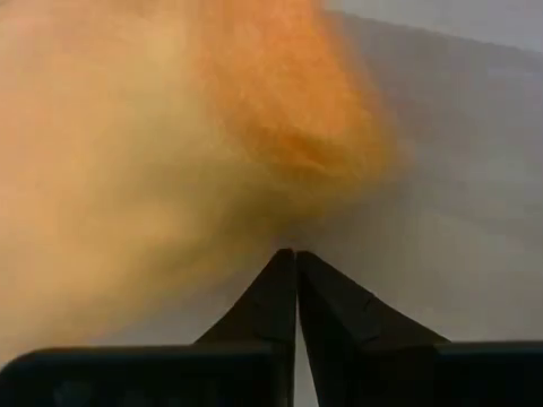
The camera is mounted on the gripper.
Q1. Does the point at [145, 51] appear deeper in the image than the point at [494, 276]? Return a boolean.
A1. true

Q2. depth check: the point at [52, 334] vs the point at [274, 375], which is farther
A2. the point at [52, 334]

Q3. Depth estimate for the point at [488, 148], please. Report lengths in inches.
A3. 4in

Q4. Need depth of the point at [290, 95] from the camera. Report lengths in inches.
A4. 4in

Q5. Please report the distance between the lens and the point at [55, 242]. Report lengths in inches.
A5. 5in

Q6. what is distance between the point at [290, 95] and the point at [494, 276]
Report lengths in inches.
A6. 3in

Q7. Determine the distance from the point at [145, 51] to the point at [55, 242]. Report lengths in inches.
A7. 3in

